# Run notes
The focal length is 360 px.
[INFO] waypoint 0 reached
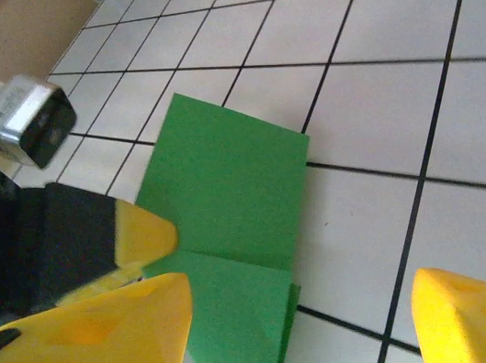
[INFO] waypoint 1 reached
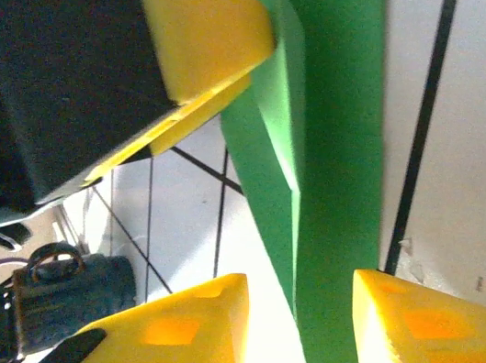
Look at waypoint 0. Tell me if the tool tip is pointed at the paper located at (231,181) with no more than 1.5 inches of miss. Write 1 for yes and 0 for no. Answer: 0
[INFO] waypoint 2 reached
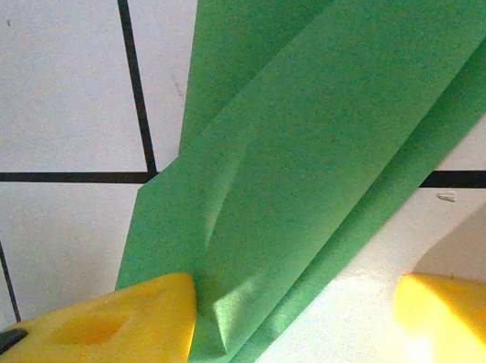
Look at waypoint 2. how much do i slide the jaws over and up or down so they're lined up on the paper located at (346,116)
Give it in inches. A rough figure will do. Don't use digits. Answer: Right: zero inches, then up: two inches
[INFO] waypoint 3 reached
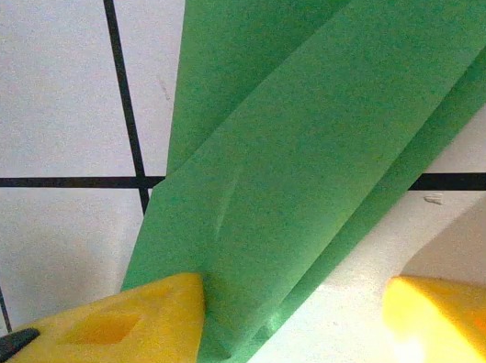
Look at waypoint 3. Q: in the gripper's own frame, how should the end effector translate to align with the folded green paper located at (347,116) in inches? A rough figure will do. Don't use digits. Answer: Right: zero inches, then up: two inches
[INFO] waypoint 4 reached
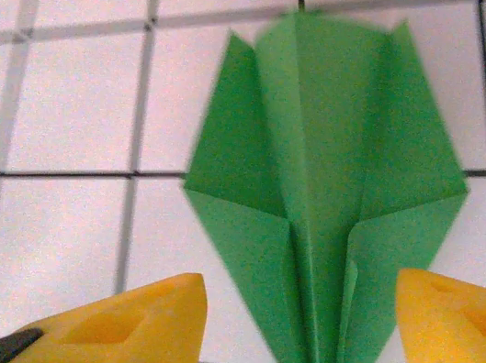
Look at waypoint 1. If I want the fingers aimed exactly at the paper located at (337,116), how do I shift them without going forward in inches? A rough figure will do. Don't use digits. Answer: Right: one inch, then up: one inch
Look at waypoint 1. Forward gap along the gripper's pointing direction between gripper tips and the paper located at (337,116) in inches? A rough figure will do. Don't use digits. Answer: Two inches
